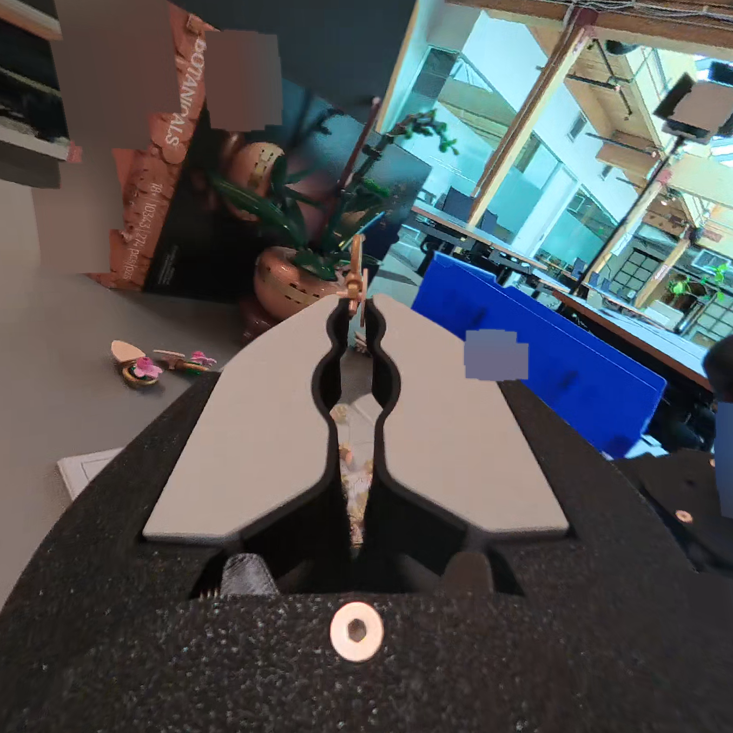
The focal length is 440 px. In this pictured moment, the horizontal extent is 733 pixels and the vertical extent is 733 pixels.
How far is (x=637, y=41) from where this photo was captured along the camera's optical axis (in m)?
3.723

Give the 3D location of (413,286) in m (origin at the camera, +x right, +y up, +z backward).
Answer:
(0.091, 0.162, -0.852)

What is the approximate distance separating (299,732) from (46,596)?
0.038m

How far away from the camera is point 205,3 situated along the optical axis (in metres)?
0.333

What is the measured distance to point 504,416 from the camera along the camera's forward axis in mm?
85

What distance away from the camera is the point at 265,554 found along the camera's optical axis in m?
0.070

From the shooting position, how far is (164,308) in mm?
329

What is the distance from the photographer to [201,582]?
2.42 inches

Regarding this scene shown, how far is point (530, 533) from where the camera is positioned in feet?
0.218

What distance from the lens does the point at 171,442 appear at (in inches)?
3.12

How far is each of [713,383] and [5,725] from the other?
9.71 inches

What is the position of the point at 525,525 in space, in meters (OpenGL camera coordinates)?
(0.023, -0.023, -0.067)

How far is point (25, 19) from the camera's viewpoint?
1.121 metres

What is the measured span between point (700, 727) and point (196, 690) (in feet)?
0.166

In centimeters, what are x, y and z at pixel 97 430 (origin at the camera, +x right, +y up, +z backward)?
(-12.8, -2.9, -20.7)

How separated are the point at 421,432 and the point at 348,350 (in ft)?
1.168
